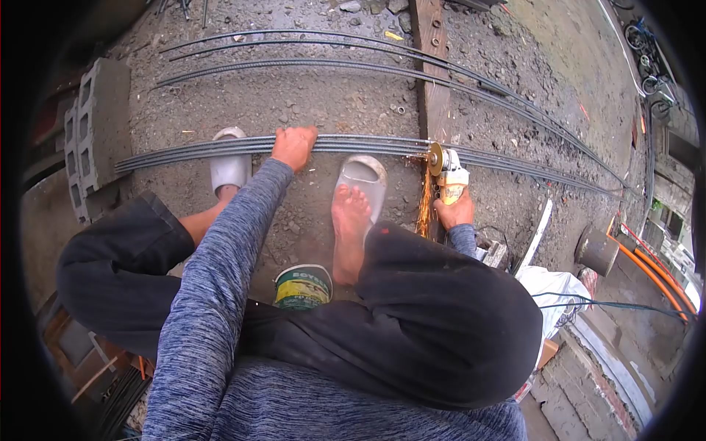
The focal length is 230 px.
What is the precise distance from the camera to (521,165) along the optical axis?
0.691 metres

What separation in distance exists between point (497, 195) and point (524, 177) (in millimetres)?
160

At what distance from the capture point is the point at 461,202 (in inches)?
19.64

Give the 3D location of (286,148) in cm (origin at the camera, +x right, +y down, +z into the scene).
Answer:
(-14.9, -14.0, 39.8)

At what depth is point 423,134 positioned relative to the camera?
0.546 m

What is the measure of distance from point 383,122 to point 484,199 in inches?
17.53

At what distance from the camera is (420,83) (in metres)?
0.485

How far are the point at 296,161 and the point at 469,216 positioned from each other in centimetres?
40.1

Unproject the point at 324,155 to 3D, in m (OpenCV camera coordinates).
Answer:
(-0.103, -0.168, 0.552)

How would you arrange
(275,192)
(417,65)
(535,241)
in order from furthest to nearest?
1. (535,241)
2. (417,65)
3. (275,192)

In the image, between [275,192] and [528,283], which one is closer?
[275,192]

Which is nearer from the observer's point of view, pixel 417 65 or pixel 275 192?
pixel 275 192

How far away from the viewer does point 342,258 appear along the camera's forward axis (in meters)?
0.502

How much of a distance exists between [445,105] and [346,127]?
0.264 metres

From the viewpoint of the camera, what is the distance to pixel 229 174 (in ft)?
1.487

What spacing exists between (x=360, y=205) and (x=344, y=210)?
4.5 centimetres

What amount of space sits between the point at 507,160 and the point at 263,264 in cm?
88.7

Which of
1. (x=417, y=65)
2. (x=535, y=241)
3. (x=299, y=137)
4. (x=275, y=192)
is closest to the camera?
(x=275, y=192)

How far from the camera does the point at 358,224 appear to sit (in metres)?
0.558

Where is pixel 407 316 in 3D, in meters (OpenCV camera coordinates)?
(0.035, 0.079, 0.175)

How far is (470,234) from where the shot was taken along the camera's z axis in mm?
481

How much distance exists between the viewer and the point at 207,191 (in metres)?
0.516
